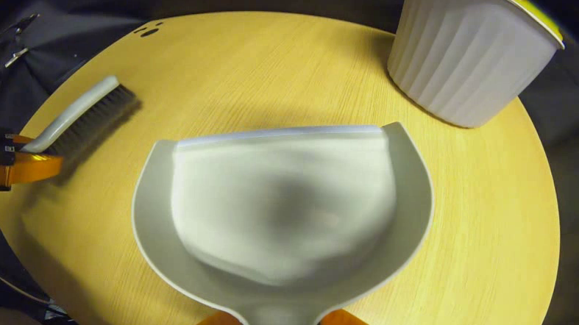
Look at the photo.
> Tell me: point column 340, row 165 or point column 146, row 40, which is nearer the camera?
Point column 340, row 165, by the look of it.
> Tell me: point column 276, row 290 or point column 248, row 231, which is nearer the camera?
Point column 276, row 290, by the look of it.
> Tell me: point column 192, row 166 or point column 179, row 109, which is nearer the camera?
Point column 192, row 166, by the look of it.
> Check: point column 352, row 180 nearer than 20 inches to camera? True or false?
True
